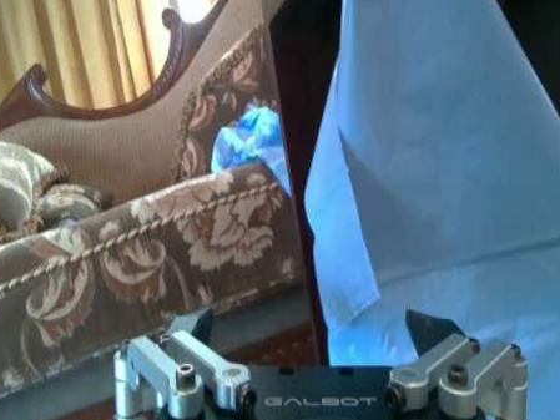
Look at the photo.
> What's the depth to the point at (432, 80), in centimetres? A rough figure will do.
22 centimetres
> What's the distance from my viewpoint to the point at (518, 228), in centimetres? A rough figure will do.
26 centimetres
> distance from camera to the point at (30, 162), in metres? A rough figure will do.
1.41 metres
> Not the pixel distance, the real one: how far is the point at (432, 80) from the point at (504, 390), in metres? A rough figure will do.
0.13 metres
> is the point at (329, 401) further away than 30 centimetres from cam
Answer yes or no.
No
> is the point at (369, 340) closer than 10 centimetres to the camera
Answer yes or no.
No
